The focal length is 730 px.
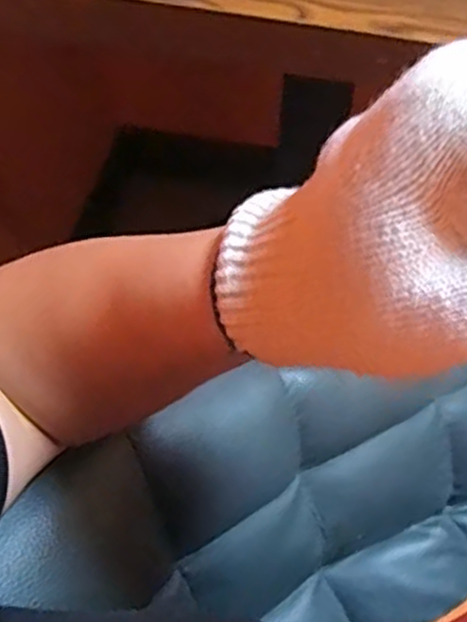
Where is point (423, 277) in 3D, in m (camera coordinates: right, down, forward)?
(0.051, -0.008, 0.192)

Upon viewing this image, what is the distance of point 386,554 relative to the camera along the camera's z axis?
0.57m

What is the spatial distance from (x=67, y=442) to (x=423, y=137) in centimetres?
27.1

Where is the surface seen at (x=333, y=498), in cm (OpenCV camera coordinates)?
(7.2, 13.6, 51.3)

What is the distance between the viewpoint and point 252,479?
46.9 centimetres

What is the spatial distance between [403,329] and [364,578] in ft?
1.37

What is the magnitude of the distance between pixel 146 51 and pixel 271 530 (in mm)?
555

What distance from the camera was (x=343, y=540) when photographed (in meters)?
0.53

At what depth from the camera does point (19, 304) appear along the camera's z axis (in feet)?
1.11

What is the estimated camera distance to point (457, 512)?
590 mm

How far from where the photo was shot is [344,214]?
19.6 centimetres

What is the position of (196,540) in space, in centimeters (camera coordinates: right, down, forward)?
(-2.3, 14.7, 45.8)

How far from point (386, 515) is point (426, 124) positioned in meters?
0.43

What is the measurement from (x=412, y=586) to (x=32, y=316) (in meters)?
0.40

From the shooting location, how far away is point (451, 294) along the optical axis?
0.624 feet

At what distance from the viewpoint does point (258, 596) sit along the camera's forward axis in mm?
497

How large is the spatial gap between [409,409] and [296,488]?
106 mm

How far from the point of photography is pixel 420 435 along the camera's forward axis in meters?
0.54
